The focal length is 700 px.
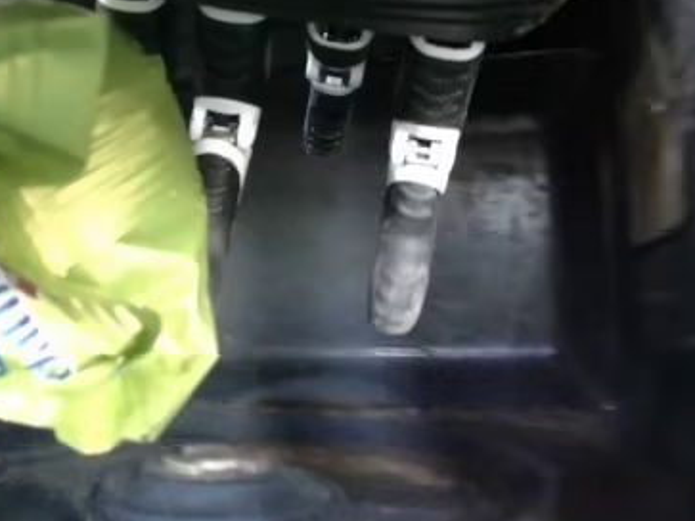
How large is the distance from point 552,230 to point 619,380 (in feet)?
0.297

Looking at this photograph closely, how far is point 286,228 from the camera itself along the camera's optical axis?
15.79 inches

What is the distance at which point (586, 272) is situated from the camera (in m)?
0.346

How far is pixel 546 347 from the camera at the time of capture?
36.0 cm

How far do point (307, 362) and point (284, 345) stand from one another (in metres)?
0.018

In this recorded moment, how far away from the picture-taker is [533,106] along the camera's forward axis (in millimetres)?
363

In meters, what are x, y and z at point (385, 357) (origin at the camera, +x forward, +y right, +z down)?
(0.385, 0.021, 0.053)

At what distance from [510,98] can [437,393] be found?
0.161 m

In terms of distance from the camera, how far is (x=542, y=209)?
365mm

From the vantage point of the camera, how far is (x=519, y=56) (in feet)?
1.173

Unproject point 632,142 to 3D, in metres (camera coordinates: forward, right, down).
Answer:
(0.262, 0.113, -0.043)

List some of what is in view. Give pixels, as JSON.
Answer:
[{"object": "cavity floor", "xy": [406, 510]}]

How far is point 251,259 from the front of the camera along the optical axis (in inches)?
16.04

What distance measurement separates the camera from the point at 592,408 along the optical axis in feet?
1.059
